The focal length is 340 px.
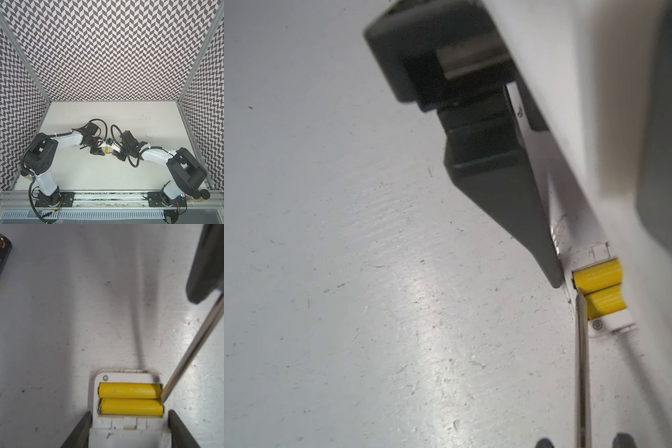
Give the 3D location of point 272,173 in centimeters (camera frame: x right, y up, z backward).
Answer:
(-8.9, 2.4, -24.2)

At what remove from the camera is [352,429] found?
16.7cm

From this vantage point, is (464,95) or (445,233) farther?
(445,233)

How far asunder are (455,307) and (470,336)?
1.5 cm

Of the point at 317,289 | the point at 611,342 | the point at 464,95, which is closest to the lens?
the point at 464,95

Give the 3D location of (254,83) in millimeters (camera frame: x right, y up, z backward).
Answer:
(-106, 77, -274)

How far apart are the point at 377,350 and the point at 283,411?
0.157 feet

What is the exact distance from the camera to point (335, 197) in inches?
8.64

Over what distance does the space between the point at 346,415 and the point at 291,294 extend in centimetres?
6.6

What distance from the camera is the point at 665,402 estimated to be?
11.6cm

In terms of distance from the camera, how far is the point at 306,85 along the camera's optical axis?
0.26 m

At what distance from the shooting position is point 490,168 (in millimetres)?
98

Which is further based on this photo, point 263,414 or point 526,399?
point 263,414

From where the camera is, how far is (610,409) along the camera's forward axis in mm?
124

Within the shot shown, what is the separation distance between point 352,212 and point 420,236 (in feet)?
0.14

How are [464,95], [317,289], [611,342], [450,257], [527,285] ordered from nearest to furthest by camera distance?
[464,95] → [611,342] → [527,285] → [450,257] → [317,289]

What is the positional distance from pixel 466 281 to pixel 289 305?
8.9cm

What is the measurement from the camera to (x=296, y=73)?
266mm

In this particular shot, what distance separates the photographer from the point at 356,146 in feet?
0.75

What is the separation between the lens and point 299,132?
0.25 m

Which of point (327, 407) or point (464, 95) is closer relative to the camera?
point (464, 95)

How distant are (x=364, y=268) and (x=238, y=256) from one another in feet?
0.23

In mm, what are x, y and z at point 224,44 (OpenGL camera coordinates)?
(-128, 102, -296)
